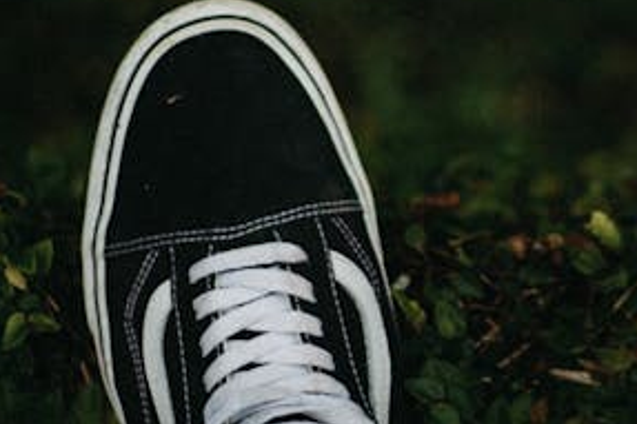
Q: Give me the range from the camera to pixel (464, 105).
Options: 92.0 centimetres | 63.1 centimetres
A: 63.1 centimetres
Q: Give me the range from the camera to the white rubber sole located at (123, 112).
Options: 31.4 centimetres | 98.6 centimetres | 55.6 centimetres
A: 55.6 centimetres
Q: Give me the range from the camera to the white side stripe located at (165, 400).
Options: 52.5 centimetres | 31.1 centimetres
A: 52.5 centimetres
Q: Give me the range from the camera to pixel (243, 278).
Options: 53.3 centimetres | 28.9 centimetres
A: 53.3 centimetres
